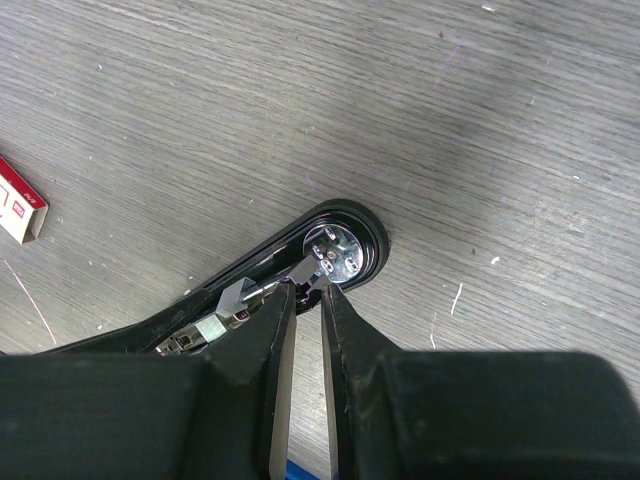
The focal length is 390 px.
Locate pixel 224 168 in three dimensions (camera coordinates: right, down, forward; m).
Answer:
(-0.044, -0.037, 0.192)

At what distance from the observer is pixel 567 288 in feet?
0.501

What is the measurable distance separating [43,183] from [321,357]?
0.208 metres

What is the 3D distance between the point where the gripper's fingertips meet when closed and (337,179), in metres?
0.053

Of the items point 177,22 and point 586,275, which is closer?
point 586,275

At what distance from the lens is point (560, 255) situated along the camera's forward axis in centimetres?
14.9

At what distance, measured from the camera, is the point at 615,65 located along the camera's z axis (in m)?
0.120

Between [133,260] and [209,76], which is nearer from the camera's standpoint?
[209,76]

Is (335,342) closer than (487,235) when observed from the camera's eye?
Yes

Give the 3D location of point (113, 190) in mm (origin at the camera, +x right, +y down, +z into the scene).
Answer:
(-118, -32, 228)

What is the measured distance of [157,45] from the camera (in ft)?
0.586

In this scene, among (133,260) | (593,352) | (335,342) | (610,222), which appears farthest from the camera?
(133,260)

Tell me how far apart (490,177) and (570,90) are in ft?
0.120

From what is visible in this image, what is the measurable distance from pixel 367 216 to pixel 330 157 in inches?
1.17

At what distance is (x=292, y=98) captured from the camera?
0.164 metres

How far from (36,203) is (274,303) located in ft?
0.714

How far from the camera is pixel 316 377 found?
0.226 m

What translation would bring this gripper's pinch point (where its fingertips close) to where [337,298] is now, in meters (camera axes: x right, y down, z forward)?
(0.009, -0.001, -0.026)

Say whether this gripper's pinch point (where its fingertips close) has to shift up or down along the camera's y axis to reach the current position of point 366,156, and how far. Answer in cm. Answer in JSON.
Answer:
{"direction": "up", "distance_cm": 5.4}

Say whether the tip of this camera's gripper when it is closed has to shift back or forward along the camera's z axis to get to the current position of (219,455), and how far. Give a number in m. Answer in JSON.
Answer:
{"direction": "back", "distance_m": 0.103}

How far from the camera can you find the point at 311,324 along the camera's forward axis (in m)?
0.212

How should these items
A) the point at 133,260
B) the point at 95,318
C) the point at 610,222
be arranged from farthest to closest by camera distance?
the point at 95,318 → the point at 133,260 → the point at 610,222

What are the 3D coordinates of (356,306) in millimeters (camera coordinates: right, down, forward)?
(21, 31, 195)

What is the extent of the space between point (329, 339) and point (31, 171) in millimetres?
254

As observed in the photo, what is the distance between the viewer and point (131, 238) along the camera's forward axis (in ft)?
0.783

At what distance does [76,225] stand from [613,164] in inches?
11.22

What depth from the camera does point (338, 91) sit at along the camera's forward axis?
156 millimetres
